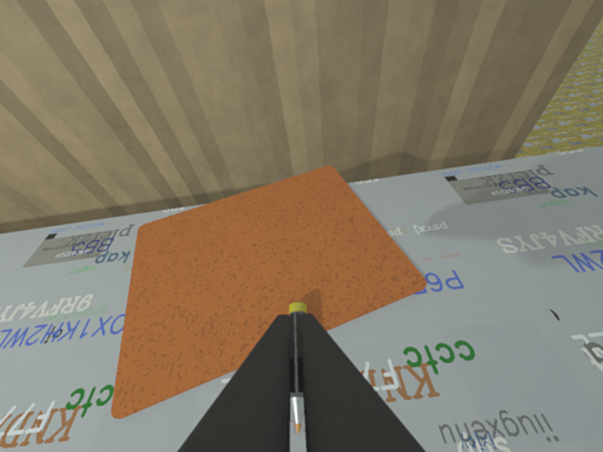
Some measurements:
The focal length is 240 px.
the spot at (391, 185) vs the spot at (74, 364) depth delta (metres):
0.105
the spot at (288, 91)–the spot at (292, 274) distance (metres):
0.433
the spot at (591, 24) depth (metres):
0.471
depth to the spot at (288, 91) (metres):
0.513
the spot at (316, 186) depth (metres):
0.329
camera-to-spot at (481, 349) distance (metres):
0.184
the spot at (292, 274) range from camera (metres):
0.242
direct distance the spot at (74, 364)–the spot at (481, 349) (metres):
0.340
